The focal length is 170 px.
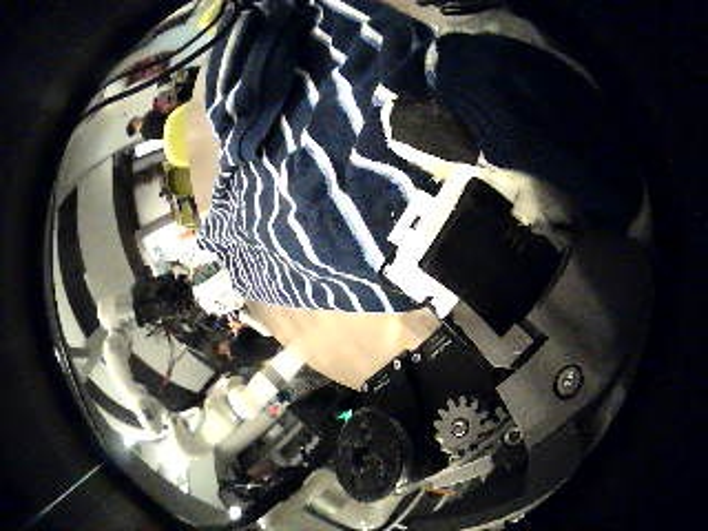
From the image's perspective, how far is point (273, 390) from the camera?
42.8cm

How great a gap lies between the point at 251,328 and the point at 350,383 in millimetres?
1833

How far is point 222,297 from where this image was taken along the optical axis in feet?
2.988

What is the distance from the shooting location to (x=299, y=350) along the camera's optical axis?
0.380 meters

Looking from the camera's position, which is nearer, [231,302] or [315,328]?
[315,328]

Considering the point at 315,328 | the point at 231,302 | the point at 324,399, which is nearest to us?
the point at 315,328

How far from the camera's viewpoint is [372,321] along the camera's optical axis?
0.538ft

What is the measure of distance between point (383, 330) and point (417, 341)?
0.035m

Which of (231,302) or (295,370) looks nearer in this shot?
(295,370)

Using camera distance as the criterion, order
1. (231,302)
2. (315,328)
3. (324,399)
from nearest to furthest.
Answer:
1. (315,328)
2. (324,399)
3. (231,302)

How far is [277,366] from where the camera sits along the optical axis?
47.7 cm

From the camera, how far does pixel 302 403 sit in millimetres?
456

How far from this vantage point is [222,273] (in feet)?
2.919

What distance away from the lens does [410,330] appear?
0.459 ft

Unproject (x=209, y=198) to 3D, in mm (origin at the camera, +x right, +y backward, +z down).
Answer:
(-358, -331, -162)

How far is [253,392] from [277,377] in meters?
0.097

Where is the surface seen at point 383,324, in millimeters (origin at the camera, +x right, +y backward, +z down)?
(34, -156, 62)

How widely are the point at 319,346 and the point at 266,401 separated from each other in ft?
1.272

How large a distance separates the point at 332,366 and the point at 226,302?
1.009 metres

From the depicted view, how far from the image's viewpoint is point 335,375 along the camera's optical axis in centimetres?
32.0

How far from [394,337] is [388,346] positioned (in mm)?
20

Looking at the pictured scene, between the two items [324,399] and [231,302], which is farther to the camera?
[231,302]

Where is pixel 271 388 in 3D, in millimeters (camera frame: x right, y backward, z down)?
(-252, -426, 411)
